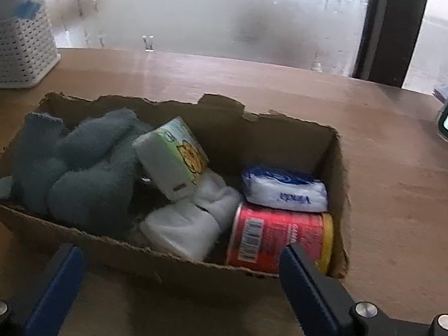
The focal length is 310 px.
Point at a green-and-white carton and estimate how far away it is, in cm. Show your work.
Location: (173, 155)
Edge pixels: (156, 128), (192, 192)
Apparent size = sqrt((192 - 156)^2 + (192 - 128)^2) = 73 px
Physical size ≈ 4.5 cm
Distance from the camera = focal length * physical size / apparent size = 310 * 4.5 / 73 = 19.1 cm
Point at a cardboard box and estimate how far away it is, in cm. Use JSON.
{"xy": [339, 186], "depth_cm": 18.4}
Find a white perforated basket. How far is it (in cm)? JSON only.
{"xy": [17, 52], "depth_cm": 35.9}
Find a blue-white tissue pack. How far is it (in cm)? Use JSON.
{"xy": [286, 188], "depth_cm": 18.4}
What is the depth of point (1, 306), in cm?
7.0
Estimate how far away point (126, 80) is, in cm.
39.8
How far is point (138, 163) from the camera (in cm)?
20.0
